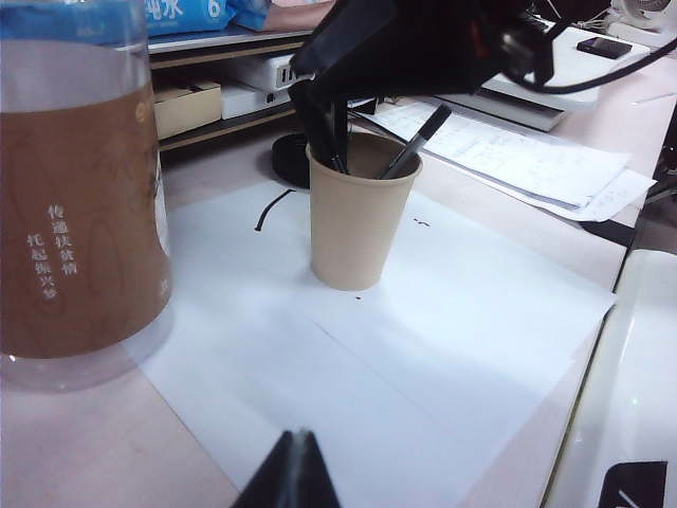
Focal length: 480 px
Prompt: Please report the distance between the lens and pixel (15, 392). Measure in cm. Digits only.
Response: 24.0

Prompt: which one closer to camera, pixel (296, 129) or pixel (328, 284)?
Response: pixel (328, 284)

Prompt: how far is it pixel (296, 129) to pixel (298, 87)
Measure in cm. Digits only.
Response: 31.0

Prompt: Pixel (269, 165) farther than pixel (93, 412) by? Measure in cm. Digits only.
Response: 24.9

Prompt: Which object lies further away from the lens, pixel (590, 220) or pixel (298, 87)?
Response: pixel (590, 220)

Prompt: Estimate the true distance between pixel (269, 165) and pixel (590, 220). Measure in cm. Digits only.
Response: 32.6

